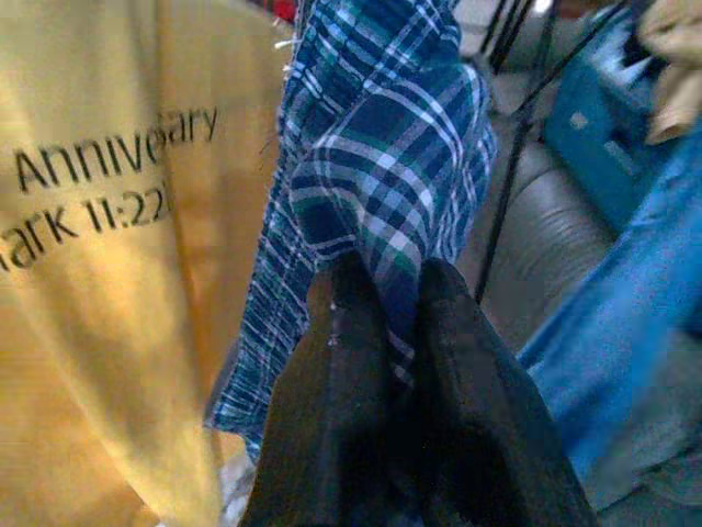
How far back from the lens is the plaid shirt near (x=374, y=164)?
About 8.2 cm.
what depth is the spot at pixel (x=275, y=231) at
About 13.4 cm.
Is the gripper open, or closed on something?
closed on the cloth
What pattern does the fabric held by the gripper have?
plaid
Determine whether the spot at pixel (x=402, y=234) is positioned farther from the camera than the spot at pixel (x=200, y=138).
No.
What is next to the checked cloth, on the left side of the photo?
yellow fabric with black lettering
